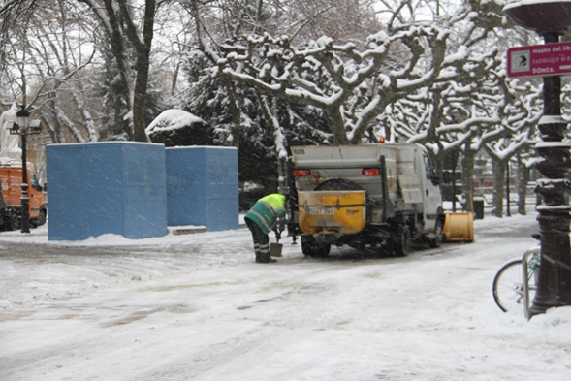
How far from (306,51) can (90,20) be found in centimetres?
944

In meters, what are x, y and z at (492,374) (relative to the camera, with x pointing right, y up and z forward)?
(1.68, -1.49, 6.56)

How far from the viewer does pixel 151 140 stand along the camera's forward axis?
37708 mm

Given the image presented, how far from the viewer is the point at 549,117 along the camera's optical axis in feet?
28.2

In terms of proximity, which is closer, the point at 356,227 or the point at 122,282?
the point at 122,282

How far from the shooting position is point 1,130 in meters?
40.7

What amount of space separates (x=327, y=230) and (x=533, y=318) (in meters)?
8.05

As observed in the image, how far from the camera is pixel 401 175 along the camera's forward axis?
1756 centimetres

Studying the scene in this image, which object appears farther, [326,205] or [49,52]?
[49,52]

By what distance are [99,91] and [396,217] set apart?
38122mm

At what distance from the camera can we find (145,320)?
9.36 meters

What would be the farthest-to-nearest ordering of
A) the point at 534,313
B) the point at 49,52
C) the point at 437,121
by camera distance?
the point at 49,52, the point at 437,121, the point at 534,313

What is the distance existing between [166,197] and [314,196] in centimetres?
941

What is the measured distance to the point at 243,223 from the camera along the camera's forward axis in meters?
32.4

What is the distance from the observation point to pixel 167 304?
10.6 meters

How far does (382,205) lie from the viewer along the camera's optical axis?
16447mm

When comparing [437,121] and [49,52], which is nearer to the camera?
[437,121]

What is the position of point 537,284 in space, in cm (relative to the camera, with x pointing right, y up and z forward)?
(266, -99, 855)

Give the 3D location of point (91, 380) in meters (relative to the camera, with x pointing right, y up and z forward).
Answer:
(-1.56, -1.53, 6.52)

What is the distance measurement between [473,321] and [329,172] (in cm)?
814

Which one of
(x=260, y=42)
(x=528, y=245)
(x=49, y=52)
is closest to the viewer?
(x=528, y=245)

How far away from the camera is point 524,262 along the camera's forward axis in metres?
8.66

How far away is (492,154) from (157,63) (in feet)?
86.0
